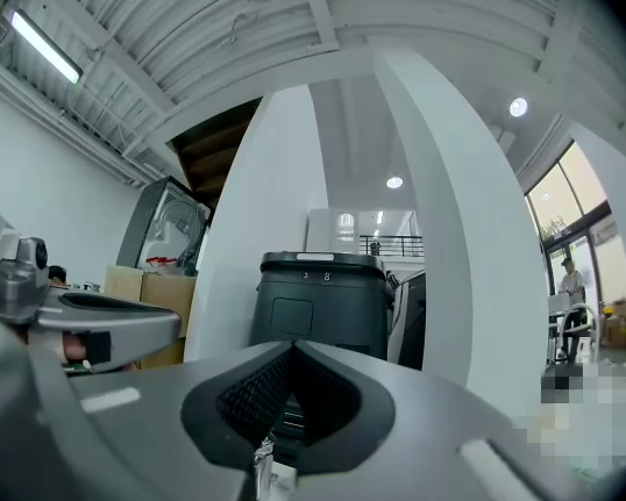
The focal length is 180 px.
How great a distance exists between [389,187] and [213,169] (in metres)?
5.527

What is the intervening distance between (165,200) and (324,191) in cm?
235.3

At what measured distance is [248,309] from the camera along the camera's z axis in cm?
88.5

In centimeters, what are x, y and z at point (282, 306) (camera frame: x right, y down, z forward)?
(-11.3, 20.8, 62.9)

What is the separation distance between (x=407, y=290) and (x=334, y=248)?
36.82 inches

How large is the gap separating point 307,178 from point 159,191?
151.9 centimetres

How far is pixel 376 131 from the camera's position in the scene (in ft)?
13.788

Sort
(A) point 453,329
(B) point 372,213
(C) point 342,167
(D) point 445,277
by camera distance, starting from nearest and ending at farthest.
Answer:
1. (A) point 453,329
2. (D) point 445,277
3. (C) point 342,167
4. (B) point 372,213

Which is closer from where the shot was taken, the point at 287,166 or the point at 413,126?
the point at 413,126

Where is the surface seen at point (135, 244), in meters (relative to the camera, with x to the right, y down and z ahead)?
(-1.380, -0.059, 0.992)

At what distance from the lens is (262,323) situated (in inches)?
24.80

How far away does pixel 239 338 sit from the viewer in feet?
2.602

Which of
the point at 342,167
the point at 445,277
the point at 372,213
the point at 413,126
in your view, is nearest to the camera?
the point at 445,277

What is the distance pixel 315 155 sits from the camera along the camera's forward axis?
2.416 metres

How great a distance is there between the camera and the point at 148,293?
1.505ft

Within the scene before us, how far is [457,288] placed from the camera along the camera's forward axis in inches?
11.70

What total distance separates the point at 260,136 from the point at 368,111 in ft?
14.175

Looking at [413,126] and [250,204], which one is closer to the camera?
[413,126]

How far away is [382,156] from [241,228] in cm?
536.5

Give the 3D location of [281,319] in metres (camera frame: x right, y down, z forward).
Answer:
(-0.115, 0.252, 0.611)

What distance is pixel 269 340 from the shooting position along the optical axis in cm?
59.5

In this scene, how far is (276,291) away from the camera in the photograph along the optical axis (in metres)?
0.659

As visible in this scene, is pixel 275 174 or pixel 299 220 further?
pixel 299 220
